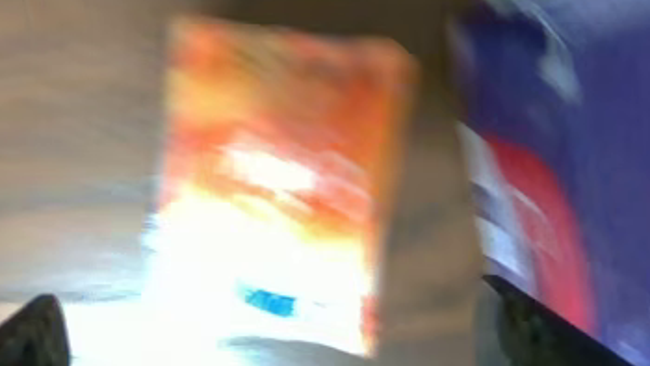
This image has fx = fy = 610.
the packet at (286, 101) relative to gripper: Right 0 inches, up 1 inch, forward 2 inches.
